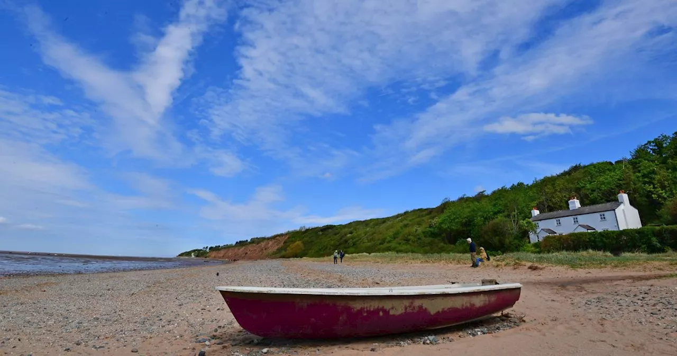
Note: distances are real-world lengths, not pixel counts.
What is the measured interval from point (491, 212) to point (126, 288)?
38.4 metres

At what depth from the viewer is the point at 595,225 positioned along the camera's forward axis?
116ft

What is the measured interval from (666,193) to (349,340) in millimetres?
46247

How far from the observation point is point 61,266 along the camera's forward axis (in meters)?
42.0

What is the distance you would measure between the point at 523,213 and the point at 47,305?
43.8 meters

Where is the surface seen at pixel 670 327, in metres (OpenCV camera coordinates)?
(6.14, 2.76, 6.73)

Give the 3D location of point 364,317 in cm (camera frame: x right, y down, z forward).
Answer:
(46, 246, 641)

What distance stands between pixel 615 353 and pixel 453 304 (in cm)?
252

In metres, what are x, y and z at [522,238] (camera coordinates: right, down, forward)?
(17.92, 5.91, 35.47)

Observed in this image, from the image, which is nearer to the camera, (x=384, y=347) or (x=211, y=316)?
(x=384, y=347)

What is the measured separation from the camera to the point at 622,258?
1978 centimetres

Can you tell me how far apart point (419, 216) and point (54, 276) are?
165 feet

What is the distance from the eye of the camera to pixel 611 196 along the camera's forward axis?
1683 inches

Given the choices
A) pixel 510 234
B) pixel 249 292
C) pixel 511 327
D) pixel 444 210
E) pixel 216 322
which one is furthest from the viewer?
pixel 444 210

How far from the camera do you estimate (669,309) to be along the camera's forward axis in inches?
317

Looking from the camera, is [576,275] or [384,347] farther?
[576,275]

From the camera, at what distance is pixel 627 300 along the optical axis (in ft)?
31.0

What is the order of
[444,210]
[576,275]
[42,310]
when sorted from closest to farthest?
1. [42,310]
2. [576,275]
3. [444,210]

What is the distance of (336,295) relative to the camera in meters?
6.21

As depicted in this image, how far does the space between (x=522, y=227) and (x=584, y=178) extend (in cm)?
2035

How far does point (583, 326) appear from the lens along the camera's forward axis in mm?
7266

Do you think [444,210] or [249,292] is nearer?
[249,292]

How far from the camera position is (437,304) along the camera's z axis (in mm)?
6883
